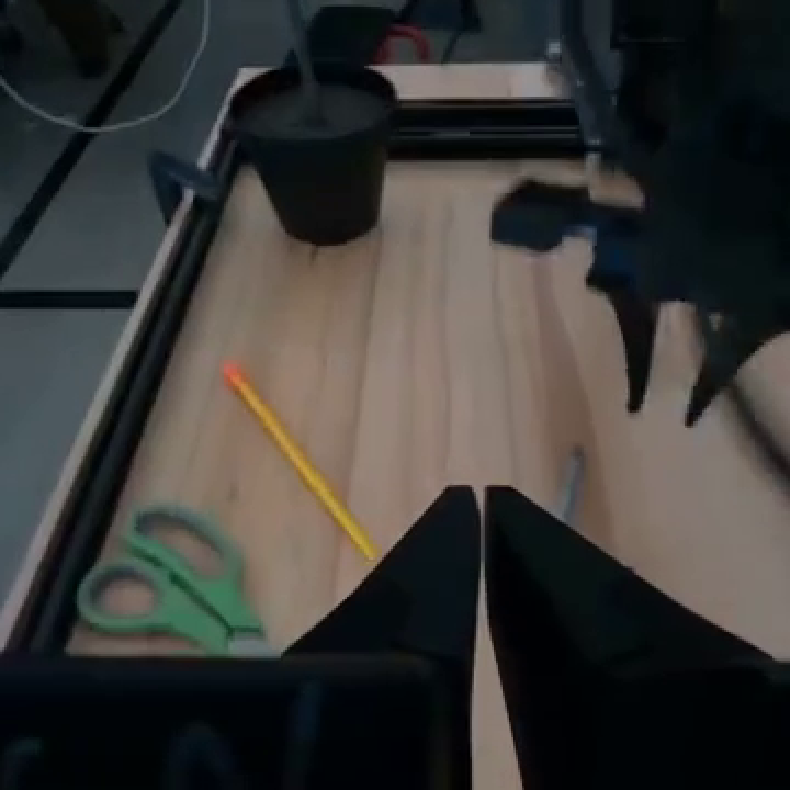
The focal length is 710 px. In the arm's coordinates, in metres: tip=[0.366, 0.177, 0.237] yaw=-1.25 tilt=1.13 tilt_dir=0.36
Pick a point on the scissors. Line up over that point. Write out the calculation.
Scissors: at (205, 613)
Going straight down, the gripper lands: below the picture
Offset right in the picture ~ -0.139 m
Offset up in the picture ~ 0.107 m
Picture right, in the arm's axes = (cos(yaw), sin(yaw)) = (cos(-1.25), sin(-1.25)) = (0.315, -0.949)
Picture up, in the arm's axes = (-sin(yaw), cos(yaw)) = (0.949, 0.315)
Move = offset right * picture right + offset up * picture up = -0.139 * (0.315, -0.949) + 0.107 * (0.949, 0.315) = (0.058, 0.166) m
Target = tip + move = (0.366, 0.177) + (0.058, 0.166) = (0.424, 0.343) m
Distance to move = sqrt(0.058**2 + 0.166**2) = 0.176 m
Lined up before the move (within 0.02 m)? 0.176 >= 0.02, so no
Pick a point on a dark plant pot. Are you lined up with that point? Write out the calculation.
Dark plant pot: at (321, 161)
Going straight down, the gripper lands: below the picture
Offset right in the picture ~ -0.095 m
Offset up in the picture ~ 0.396 m
Picture right, in the arm's axes = (cos(yaw), sin(yaw)) = (cos(-1.25), sin(-1.25)) = (0.315, -0.949)
Picture up, in the arm's axes = (-sin(yaw), cos(yaw)) = (0.949, 0.315)
Move = offset right * picture right + offset up * picture up = -0.095 * (0.315, -0.949) + 0.396 * (0.949, 0.315) = (0.346, 0.215) m
Target = tip + move = (0.366, 0.177) + (0.346, 0.215) = (0.712, 0.392) m
Distance to move = sqrt(0.346**2 + 0.215**2) = 0.407 m
Lined up (within 0.02 m)? 0.407 >= 0.02, so no
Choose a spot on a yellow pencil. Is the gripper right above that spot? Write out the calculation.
Yellow pencil: at (238, 382)
Going straight down, the gripper lands: below the picture
Offset right in the picture ~ -0.149 m
Offset up in the picture ~ 0.261 m
Picture right, in the arm's axes = (cos(yaw), sin(yaw)) = (cos(-1.25), sin(-1.25)) = (0.315, -0.949)
Picture up, in the arm's axes = (-sin(yaw), cos(yaw)) = (0.949, 0.315)
Move = offset right * picture right + offset up * picture up = -0.149 * (0.315, -0.949) + 0.261 * (0.949, 0.315) = (0.201, 0.224) m
Target = tip + move = (0.366, 0.177) + (0.201, 0.224) = (0.567, 0.401) m
Distance to move = sqrt(0.201**2 + 0.224**2) = 0.301 m
Lined up (within 0.02 m)? 0.301 >= 0.02, so no
